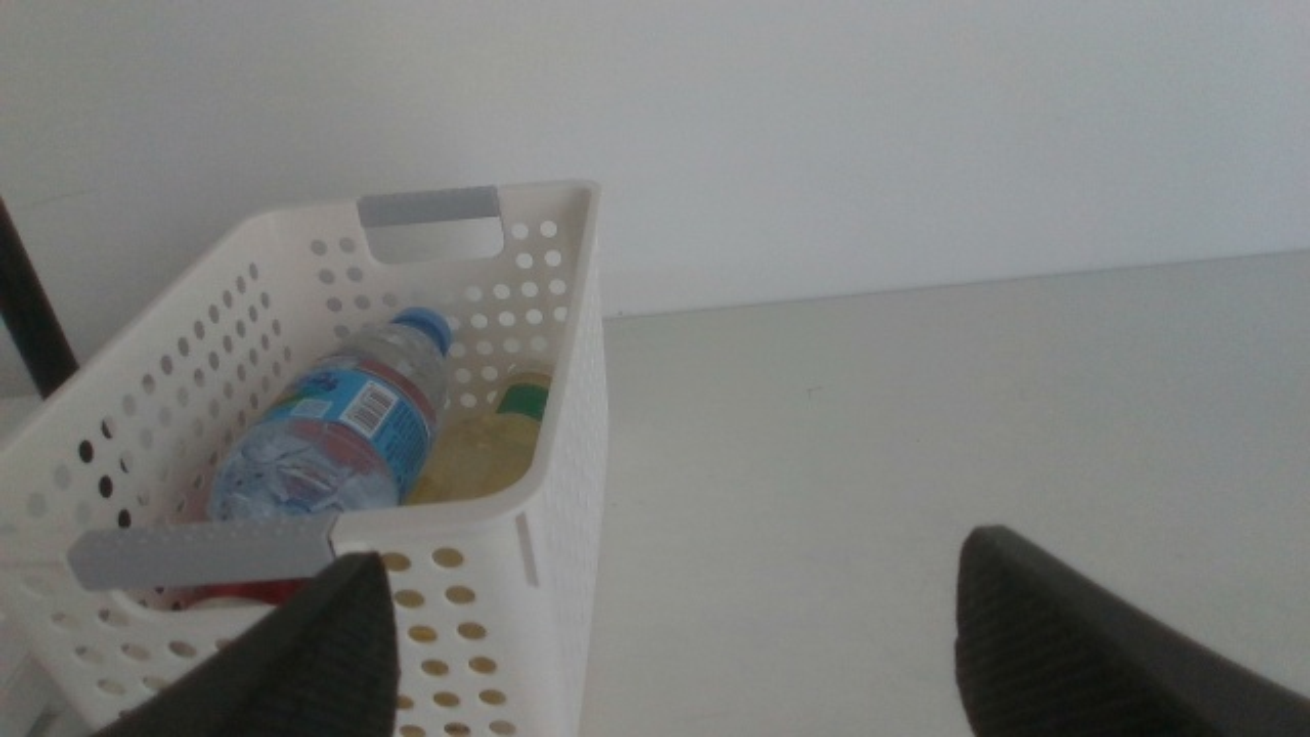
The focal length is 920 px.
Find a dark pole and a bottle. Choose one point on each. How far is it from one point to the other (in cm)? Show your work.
Dark pole: at (25, 306), depth ≈ 40.5 cm
Bottle: at (330, 457), depth ≈ 36.8 cm
Gap across the image ≈ 15.9 cm
Depth gap = 40.5 − 36.8 = 3.7 cm
Straight-line distance = √(gap across the image² + depth gap²) = √(15.9² + 3.7²) = 16.3 cm
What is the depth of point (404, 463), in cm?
39.4
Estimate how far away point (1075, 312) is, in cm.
59.9
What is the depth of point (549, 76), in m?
0.574
